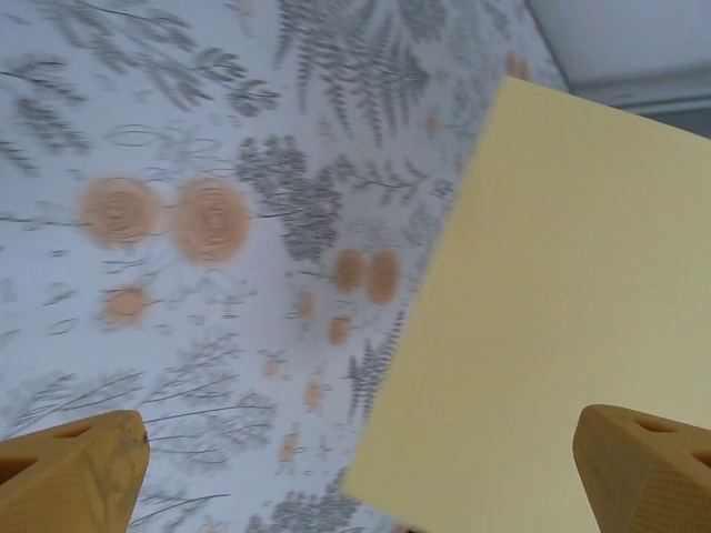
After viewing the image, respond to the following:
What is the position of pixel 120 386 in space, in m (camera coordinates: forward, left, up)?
(0.181, 0.096, -0.050)

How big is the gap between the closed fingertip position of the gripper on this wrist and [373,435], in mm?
110

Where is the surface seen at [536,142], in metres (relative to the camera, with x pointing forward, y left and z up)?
(0.165, -0.070, 0.047)

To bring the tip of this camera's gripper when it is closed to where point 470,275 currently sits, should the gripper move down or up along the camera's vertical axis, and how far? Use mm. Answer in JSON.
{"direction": "up", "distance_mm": 31}

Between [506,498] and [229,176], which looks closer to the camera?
[506,498]

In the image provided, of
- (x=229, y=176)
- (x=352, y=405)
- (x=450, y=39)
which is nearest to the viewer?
(x=229, y=176)

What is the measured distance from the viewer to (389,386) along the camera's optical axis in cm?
19.1

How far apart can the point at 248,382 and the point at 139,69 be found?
156mm

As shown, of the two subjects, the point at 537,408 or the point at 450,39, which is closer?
the point at 537,408

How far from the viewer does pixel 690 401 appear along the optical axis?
165 mm

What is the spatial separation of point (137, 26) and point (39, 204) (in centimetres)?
8.0

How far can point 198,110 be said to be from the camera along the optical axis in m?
0.195

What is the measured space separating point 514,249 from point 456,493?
10.9cm

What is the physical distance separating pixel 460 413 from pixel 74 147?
0.185m

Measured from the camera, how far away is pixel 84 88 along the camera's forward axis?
0.524 feet

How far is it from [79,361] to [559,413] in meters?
0.191

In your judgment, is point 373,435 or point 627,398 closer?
point 627,398

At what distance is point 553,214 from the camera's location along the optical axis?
0.169 m

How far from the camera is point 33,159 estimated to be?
0.150 meters

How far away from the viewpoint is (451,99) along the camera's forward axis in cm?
36.9

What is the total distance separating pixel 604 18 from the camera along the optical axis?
560 millimetres

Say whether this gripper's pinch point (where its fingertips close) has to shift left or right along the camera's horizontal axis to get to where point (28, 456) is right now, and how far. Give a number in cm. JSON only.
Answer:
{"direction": "left", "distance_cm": 5.5}

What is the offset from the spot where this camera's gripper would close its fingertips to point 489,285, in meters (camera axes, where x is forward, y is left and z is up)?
(0.082, -0.054, 0.027)

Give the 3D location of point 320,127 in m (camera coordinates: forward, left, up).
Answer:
(0.254, 0.018, 0.081)

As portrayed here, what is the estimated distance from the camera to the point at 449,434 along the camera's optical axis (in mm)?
190

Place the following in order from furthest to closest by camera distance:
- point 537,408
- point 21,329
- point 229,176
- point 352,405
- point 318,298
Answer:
1. point 352,405
2. point 318,298
3. point 229,176
4. point 537,408
5. point 21,329
